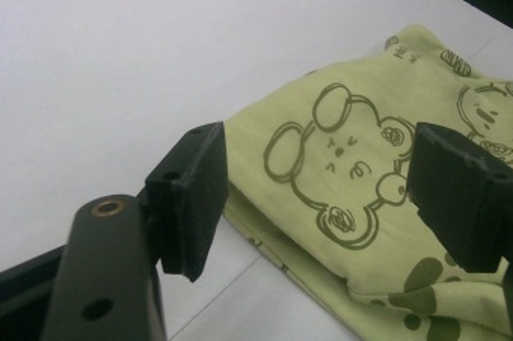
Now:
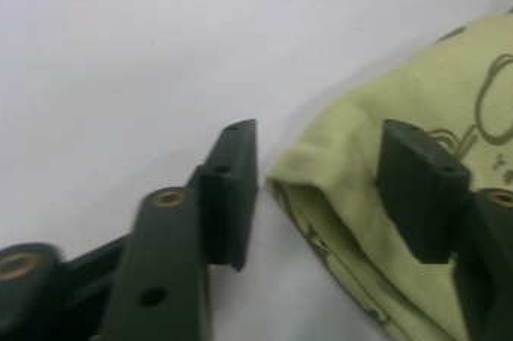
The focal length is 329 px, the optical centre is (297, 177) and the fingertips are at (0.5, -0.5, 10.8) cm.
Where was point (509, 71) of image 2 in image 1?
[335, 92]
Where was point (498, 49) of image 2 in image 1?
[332, 80]
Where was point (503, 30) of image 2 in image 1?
[337, 70]
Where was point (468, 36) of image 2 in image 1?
[315, 75]
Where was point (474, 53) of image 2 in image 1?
[314, 82]
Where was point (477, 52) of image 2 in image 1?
[316, 81]
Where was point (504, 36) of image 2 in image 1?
[337, 73]
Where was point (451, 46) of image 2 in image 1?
[303, 80]
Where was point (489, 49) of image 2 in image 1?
[326, 80]
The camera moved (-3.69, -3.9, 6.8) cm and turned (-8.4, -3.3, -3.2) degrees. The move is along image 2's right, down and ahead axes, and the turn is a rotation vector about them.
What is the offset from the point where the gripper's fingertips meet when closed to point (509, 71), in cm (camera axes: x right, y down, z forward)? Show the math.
In image 1: (335, 92)
Lens distortion: small
Corrected for the turn = (335, 92) rotated by (8.4, 3.3, 3.2) degrees = (363, 40)
Parallax in x = 363 − 509 = -146 px
Pixels from centre = 363 − 297 = 66 px
Depth = (focal length × move right − pixels from centre × move ahead) / parallax = (329 × (-3.69) − 66 × 6.8) / (-146) = (-1214.01 − 448.8) / (-146) = -1662.81 / (-146) = 11.4 cm
Right of the camera = (x − centre x) × depth / focal length = (509 − 297) × 11.4 / 329 = 7.3 cm
Down from the camera = (y − centre y) × depth / focal length = (71 − 177) × 11.4 / 329 = -3.7 cm
From the fingertips = (right, down, depth) − fingertips = (7.3, -3.7, 11.4) − (0.5, -0.5, 10.8) = (6.8, -3.2, 0.6) cm
Would the fingertips close on that exact spot? no
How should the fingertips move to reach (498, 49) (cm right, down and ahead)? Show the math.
In image 1: (332, 80)
Lens distortion: small
Corrected for the turn = (332, 80) rotated by (8.4, 3.3, 3.2) degrees = (361, 27)
Parallax in x = 361 − 498 = -137 px
Pixels from centre = 361 − 297 = 64 px
Depth = (focal length × move right − pixels from centre × move ahead) / parallax = (329 × (-3.69) − 64 × 6.8) / (-137) = (-1214.01 − 435.2) / (-137) = -1649.21 / (-137) = 12.0 cm
Right of the camera = (x − centre x) × depth / focal length = (498 − 297) × 12.0 / 329 = 7.3 cm
Down from the camera = (y − centre y) × depth / focal length = (49 − 177) × 12.0 / 329 = -4.7 cm
From the fingertips = (right, down, depth) − fingertips = (7.3, -4.7, 12.0) − (0.5, -0.5, 10.8) = (6.8, -4.2, 1.2) cm
Would the fingertips close on that exact spot? no
